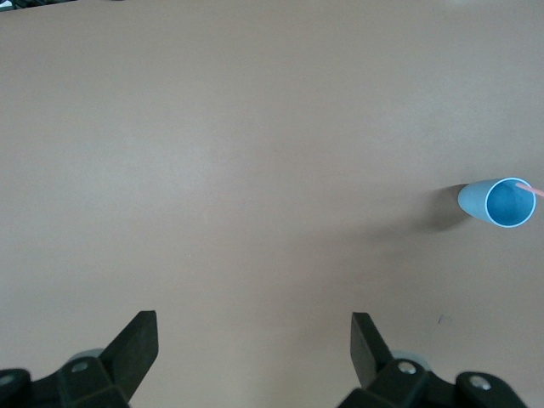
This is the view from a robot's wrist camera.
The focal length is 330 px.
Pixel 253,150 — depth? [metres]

0.60 m

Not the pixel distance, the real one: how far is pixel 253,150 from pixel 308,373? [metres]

0.44 m

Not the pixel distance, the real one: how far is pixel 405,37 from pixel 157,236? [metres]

0.58 m

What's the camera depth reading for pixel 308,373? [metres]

0.64 m

